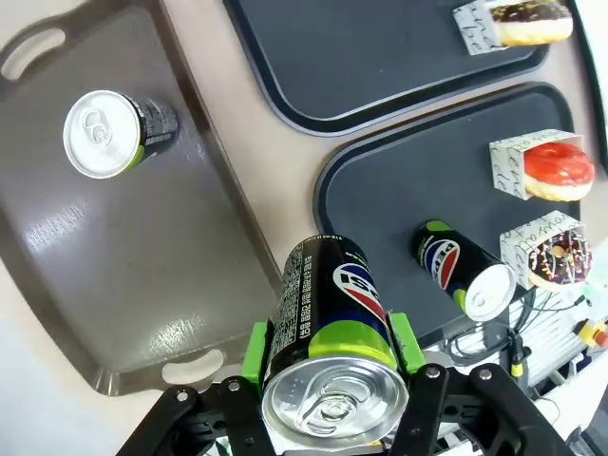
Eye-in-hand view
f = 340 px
I want to know how far the point at (63, 80) is from the point at (521, 168). I need it in centimeters. Just the number. -> 44.8
Tell me how far into the scene the point at (63, 80) sits, measured from the camera. I need it in centimeters. Just the number. -> 24.8
How far away from the viewer does the point at (358, 21) sit in centimeters? Just the number. -> 26.9
What distance is the point at (457, 339) from the camera at in centimeters? Just the number. -> 59.4
Work out which of the point at (234, 34) and the point at (487, 91) is closer to the camera. -> point at (234, 34)
